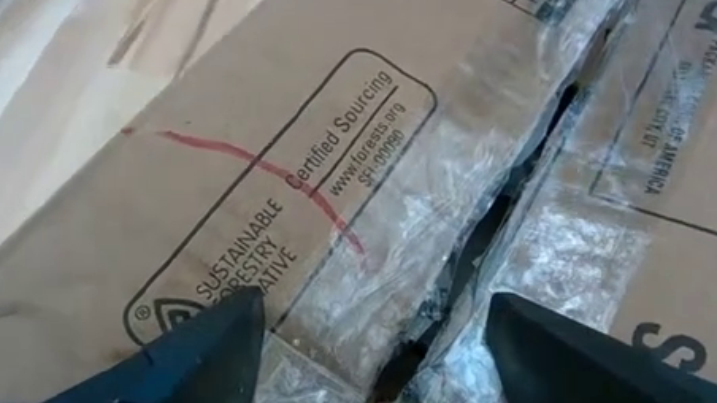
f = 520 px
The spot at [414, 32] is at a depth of 5.6 inches.
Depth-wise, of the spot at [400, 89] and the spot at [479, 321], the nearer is the spot at [479, 321].
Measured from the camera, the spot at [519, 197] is 5.2 inches away.
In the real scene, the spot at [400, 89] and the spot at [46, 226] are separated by 3.5 inches, point to point.
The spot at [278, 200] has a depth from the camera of 4.6 inches.
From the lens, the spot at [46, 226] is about 4.3 inches away.
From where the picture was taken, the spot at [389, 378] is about 4.2 inches away.
